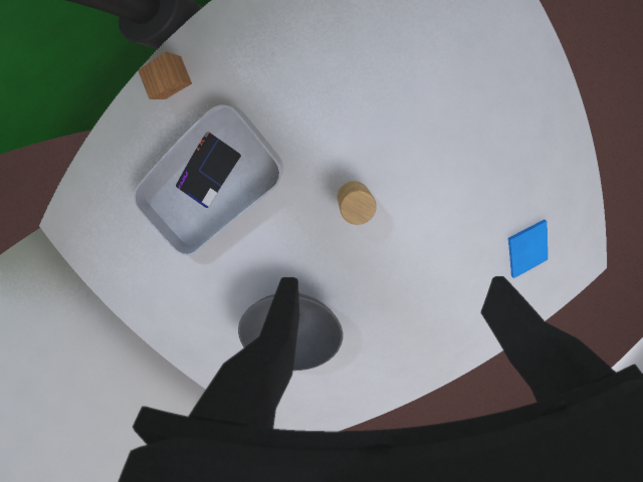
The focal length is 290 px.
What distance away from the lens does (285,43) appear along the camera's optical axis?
281 millimetres

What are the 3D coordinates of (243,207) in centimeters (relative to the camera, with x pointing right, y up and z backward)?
(-9.9, 4.3, -36.3)

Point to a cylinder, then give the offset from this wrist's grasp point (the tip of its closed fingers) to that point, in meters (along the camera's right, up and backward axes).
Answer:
(356, 203), offset (0.013, 0.061, -0.231)

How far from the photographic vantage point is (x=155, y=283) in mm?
415

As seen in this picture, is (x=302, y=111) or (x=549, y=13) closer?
(x=302, y=111)

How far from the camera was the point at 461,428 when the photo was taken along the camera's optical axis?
0.040 metres

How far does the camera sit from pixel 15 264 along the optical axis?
31.3cm

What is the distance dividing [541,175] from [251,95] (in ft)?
1.393

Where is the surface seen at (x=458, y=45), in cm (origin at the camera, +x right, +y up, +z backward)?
(17.0, 24.3, -28.0)

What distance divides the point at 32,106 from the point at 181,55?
1.266 ft

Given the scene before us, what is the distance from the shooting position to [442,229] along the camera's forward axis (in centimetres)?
38.7

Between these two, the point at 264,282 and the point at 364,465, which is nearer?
the point at 364,465

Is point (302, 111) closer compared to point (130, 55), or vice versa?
point (302, 111)

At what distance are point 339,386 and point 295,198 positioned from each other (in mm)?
381

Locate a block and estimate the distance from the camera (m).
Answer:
(164,76), 0.254 m

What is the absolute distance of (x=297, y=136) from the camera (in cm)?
33.0

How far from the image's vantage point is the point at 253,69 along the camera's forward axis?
293mm

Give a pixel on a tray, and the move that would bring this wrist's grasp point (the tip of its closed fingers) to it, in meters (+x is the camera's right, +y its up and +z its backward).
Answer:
(230,198), offset (-0.141, 0.073, -0.265)

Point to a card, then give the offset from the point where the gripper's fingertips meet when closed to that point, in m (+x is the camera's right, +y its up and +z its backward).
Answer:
(207, 170), offset (-0.168, 0.108, -0.247)

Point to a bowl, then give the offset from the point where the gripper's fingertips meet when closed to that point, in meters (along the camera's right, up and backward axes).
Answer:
(311, 331), offset (-0.041, -0.126, -0.359)

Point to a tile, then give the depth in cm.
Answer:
[528,248], 39.7 cm

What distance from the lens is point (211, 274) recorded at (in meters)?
0.409

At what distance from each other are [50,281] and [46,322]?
0.084 metres
